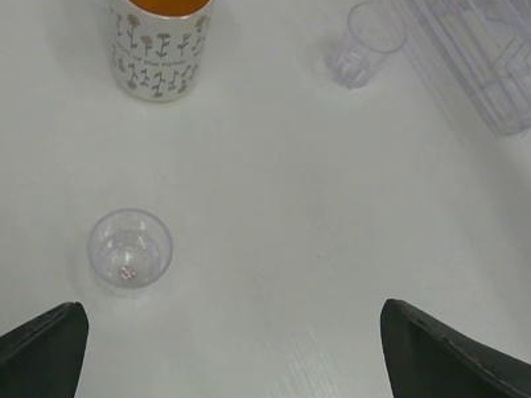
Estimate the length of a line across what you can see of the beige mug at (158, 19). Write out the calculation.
Actual size ≈ 8.3 cm
Edges: (110, 15), (209, 24)
Apparent size = √((209 - 110)² + (24 - 15)²) = 99 px
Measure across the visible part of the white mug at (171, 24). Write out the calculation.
Actual size ≈ 8.3 cm
Edges: (110, 12), (207, 32)
Apparent size = √((207 - 110)² + (32 - 12)²) = 99 px
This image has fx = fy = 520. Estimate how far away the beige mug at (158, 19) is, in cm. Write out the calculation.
Distance from the camera = focal length · actual size / apparent size = 520 · 8.3 / 99 = 43.6 cm
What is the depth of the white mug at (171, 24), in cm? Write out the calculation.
Distance from the camera = focal length · actual size / apparent size = 520 · 8.3 / 99 = 43.6 cm
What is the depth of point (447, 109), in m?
0.586
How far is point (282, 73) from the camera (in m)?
0.557
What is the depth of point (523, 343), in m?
0.506
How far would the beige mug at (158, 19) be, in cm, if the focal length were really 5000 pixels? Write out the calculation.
Distance from the camera = focal length · actual size / apparent size = 5000 · 8.3 / 99 = 419.2 cm
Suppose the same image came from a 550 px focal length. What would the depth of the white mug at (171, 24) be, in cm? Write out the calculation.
Distance from the camera = focal length · actual size / apparent size = 550 · 8.3 / 99 = 46.1 cm
